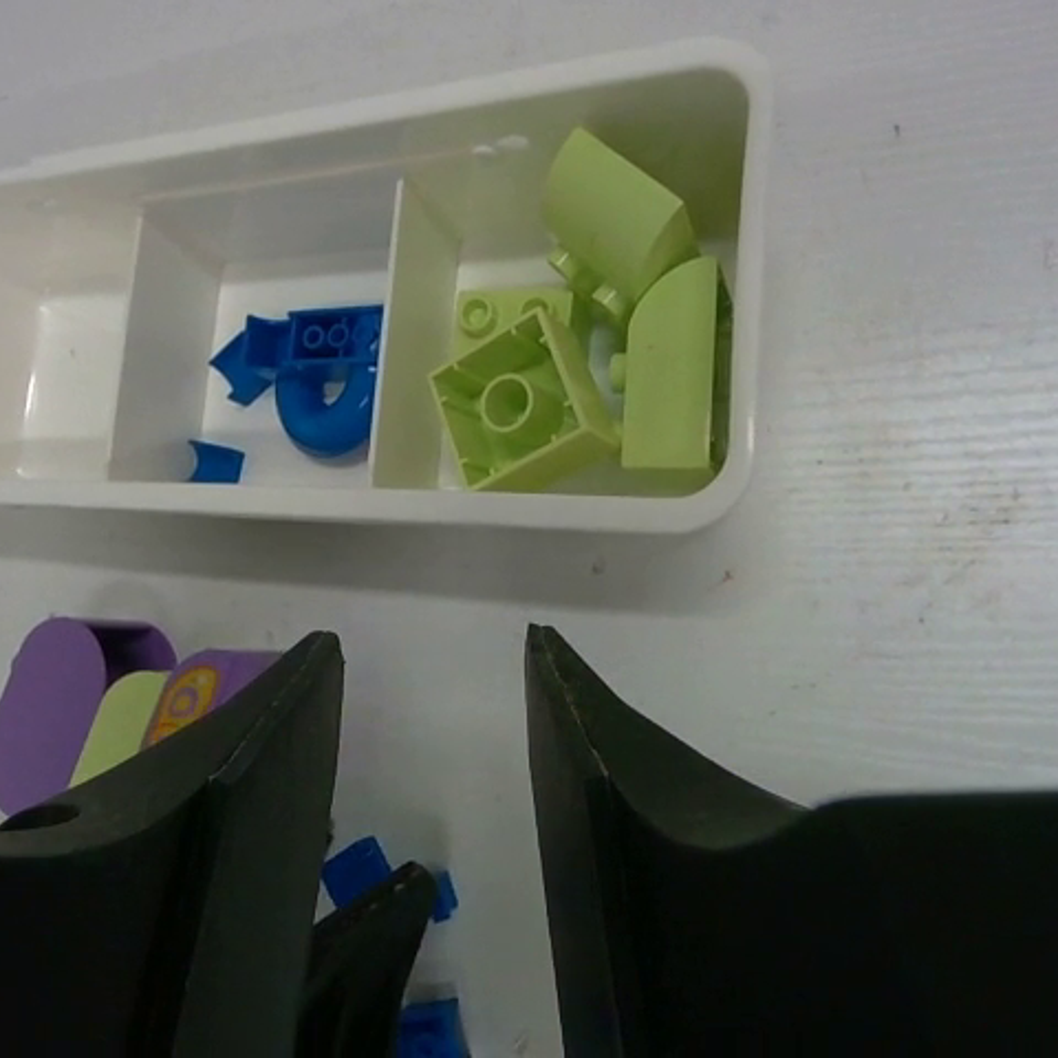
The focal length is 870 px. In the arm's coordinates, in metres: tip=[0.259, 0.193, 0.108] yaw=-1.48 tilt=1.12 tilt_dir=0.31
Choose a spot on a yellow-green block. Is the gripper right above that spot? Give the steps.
Yellow-green block: pixel (128, 706)
Spot straight below the gripper: (582, 667)
Gap right in the image ~ -0.122 m
Gap up in the image ~ -0.009 m
Image right, in the arm's axes = (cos(yaw), sin(yaw)) = (cos(-1.48), sin(-1.48)) = (0.091, -0.996)
Image up, in the arm's axes = (-sin(yaw), cos(yaw)) = (0.996, 0.091)
Move = gap right * image right + gap up * image up = -0.122 * (0.091, -0.996) + (-0.009) * (0.996, 0.091) = (-0.020, 0.121) m
Goal = tip + move = (0.259, 0.193) + (-0.020, 0.121) = (0.239, 0.314) m
Distance to move = sqrt((-0.020)**2 + 0.121**2) = 0.123 m
Lined up (within 0.02 m)? 0.123 >= 0.02, so no
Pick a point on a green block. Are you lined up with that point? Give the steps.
Green block: pixel (525, 413)
Spot straight below the gripper: (582, 667)
Gap right in the image ~ 0.006 m (as if seen from straight overhead; perspective puts the point's pixel left of the landing spot)
Gap up in the image ~ 0.052 m
Image right, in the arm's axes = (cos(yaw), sin(yaw)) = (cos(-1.48), sin(-1.48)) = (0.091, -0.996)
Image up, in the arm's axes = (-sin(yaw), cos(yaw)) = (0.996, 0.091)
Move = gap right * image right + gap up * image up = 0.006 * (0.091, -0.996) + 0.052 * (0.996, 0.091) = (0.052, -0.001) m
Goal = tip + move = (0.259, 0.193) + (0.052, -0.001) = (0.311, 0.192) m
Distance to move = sqrt(0.052**2 + (-0.001)**2) = 0.052 m
Lined up (within 0.02 m)? 0.052 >= 0.02, so no
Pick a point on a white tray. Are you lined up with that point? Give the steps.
White tray: pixel (49, 303)
Spot straight below the gripper: (582, 667)
Gap right in the image ~ -0.195 m
Gap up in the image ~ 0.138 m
Image right, in the arm's axes = (cos(yaw), sin(yaw)) = (cos(-1.48), sin(-1.48)) = (0.091, -0.996)
Image up, in the arm's axes = (-sin(yaw), cos(yaw)) = (0.996, 0.091)
Move = gap right * image right + gap up * image up = -0.195 * (0.091, -0.996) + 0.138 * (0.996, 0.091) = (0.120, 0.207) m
Goal = tip + move = (0.259, 0.193) + (0.120, 0.207) = (0.379, 0.400) m
Distance to move = sqrt(0.120**2 + 0.207**2) = 0.239 m
Lined up (within 0.02 m)? 0.239 >= 0.02, so no
